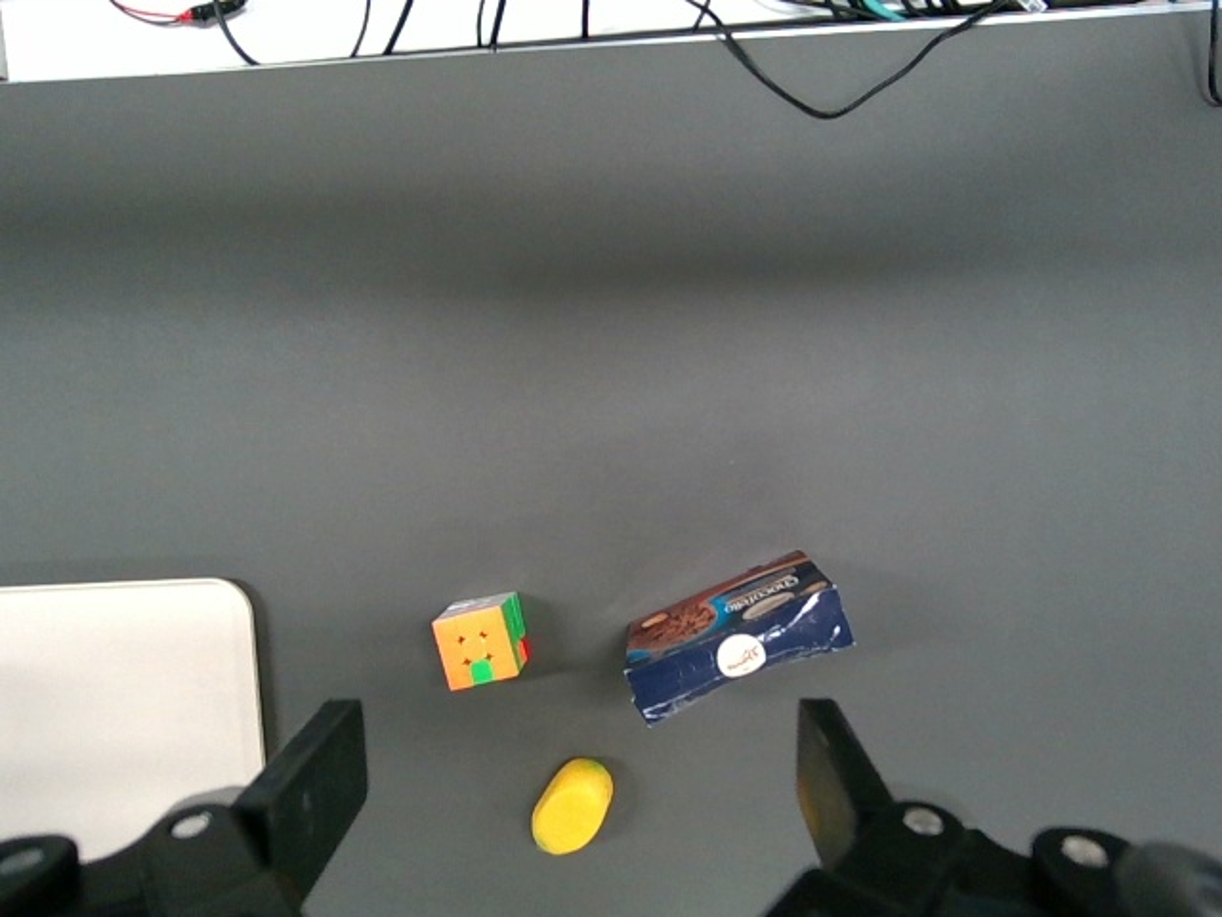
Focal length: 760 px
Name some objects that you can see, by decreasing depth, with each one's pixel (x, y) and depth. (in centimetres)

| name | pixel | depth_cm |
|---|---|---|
| Rubik's cube | [480, 640] | 55.9 |
| blue cookie box | [663, 686] | 51.0 |

